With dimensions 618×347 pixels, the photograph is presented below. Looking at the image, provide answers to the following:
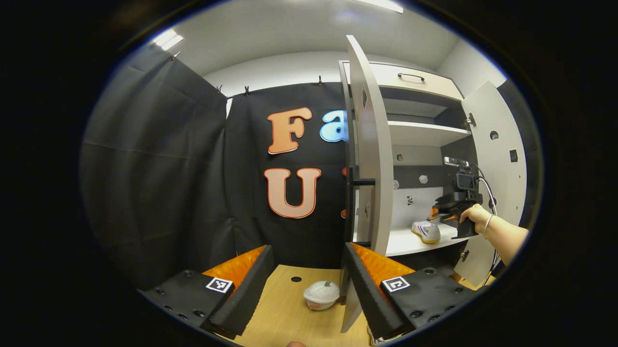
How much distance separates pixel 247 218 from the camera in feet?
2.909

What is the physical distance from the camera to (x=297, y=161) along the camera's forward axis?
0.879m

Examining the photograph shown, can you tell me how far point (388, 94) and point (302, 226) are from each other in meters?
0.880

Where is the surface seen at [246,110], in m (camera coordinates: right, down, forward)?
(-0.434, -0.507, 0.943)

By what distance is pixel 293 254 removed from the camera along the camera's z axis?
0.863 meters

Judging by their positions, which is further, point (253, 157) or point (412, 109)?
point (253, 157)

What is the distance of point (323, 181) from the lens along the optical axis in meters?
0.851

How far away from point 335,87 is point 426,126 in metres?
0.703

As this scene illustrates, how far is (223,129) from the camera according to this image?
0.979 metres

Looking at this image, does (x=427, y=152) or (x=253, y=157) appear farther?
(x=253, y=157)

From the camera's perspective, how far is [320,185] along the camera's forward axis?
0.852 metres

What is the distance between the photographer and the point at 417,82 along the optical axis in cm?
38.7

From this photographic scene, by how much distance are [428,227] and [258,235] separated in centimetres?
93.5

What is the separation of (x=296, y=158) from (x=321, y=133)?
8.70 inches

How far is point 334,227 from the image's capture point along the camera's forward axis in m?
0.839

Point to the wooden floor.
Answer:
(285, 313)

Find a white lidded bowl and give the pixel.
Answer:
(320, 293)

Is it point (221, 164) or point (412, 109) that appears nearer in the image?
point (412, 109)

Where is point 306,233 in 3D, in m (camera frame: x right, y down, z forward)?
(-0.011, 0.403, 0.856)
